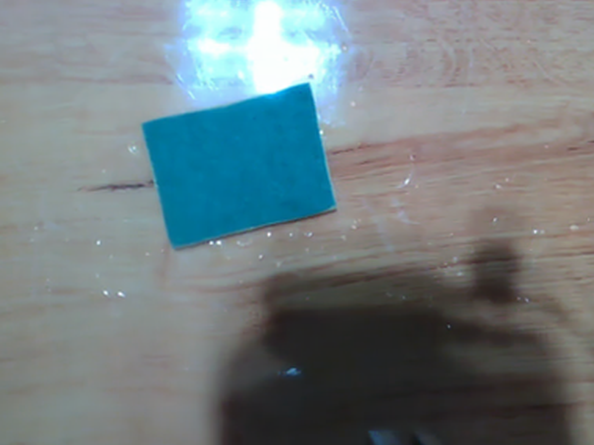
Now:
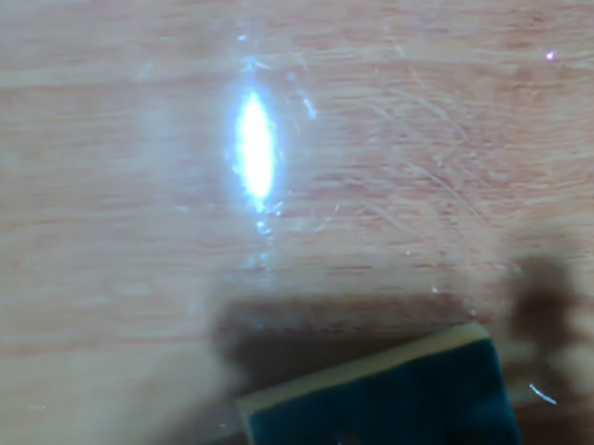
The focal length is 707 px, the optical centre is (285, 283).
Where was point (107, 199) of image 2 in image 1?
out of view
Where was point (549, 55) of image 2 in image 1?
out of view
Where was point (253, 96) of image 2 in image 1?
out of view
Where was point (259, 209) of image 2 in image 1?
out of view
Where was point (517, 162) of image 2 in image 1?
out of view
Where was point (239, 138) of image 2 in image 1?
out of view
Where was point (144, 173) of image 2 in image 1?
out of view
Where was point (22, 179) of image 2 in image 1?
out of view
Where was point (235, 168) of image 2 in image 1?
out of view
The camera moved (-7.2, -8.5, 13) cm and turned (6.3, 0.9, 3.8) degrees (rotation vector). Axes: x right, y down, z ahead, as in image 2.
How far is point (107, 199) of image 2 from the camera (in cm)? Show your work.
Match in image 1: out of view, so can't triangulate
Depth ≈ 27.2 cm
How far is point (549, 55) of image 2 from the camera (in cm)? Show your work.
Match in image 1: out of view, so can't triangulate
Depth ≈ 27.6 cm
